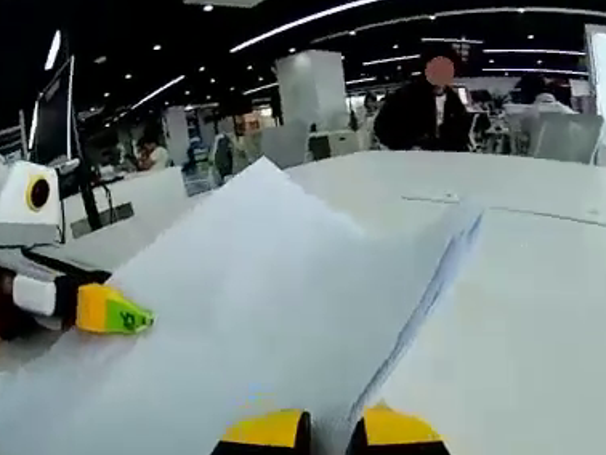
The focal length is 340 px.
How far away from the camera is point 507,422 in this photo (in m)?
0.10

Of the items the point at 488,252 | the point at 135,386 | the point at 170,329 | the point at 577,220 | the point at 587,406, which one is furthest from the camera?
the point at 577,220

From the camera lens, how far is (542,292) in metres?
0.18

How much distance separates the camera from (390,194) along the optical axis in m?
0.48

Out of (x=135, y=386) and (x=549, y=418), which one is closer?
(x=549, y=418)

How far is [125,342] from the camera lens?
0.606ft

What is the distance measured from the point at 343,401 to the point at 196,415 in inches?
2.49

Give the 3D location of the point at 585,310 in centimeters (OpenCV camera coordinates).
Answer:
(17.1, 4.6, 14.7)

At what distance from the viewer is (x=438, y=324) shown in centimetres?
16.9

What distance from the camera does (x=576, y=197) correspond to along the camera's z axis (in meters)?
0.37

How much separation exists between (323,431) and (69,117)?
772 mm

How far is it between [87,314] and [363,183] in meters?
0.48

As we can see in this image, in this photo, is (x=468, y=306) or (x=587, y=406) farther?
(x=468, y=306)

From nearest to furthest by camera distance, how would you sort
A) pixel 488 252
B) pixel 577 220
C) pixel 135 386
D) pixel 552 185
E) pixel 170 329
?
pixel 135 386 → pixel 170 329 → pixel 488 252 → pixel 577 220 → pixel 552 185

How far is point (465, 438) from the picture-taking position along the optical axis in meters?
0.10

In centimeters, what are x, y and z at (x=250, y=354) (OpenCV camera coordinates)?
(-2.7, 6.4, 16.2)

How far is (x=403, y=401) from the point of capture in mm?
122

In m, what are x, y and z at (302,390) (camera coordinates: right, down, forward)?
(-0.001, 0.069, 0.133)

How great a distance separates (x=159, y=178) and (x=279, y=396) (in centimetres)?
205.5

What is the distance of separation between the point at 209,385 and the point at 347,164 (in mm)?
776

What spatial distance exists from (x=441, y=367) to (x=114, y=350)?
187mm

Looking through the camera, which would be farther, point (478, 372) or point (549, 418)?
point (478, 372)

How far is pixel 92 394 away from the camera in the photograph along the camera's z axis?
0.445ft
